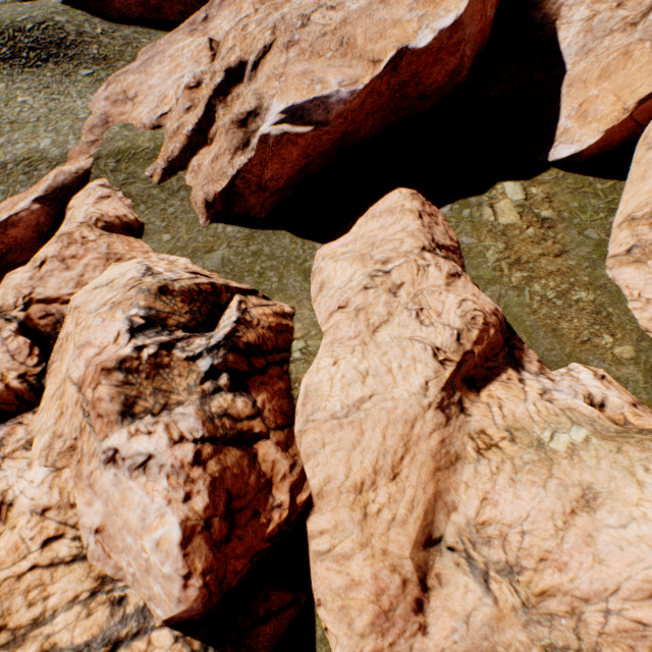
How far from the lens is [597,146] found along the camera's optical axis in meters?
23.4

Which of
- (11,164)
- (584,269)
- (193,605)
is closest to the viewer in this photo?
(193,605)

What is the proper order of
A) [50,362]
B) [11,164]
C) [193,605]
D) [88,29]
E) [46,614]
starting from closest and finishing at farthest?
[193,605], [46,614], [50,362], [11,164], [88,29]

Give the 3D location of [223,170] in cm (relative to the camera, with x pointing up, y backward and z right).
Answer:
(1126, -2362, -742)

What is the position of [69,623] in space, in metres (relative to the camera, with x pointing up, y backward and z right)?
(-10.30, -11.27, -8.85)

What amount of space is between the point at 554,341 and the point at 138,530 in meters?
21.1

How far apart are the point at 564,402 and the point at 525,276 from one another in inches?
360

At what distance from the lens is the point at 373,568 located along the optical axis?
485 inches

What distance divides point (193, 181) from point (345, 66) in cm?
1496

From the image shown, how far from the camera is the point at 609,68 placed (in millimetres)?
23656

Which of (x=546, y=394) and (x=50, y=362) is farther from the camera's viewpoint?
(x=50, y=362)

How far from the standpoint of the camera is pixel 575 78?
25406 millimetres

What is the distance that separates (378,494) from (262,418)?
226 inches

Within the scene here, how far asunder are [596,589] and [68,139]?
4641cm

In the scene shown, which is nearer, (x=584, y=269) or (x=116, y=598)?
(x=116, y=598)

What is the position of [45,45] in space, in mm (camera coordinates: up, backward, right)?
(33926, -39406, -33926)

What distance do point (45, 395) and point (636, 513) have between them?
25535 mm

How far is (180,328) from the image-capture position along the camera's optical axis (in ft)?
50.9

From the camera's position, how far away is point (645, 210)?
19.4m

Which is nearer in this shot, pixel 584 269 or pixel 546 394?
pixel 546 394

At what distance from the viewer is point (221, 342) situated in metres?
14.7

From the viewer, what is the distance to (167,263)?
19.3 metres

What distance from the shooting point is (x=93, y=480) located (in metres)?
13.8
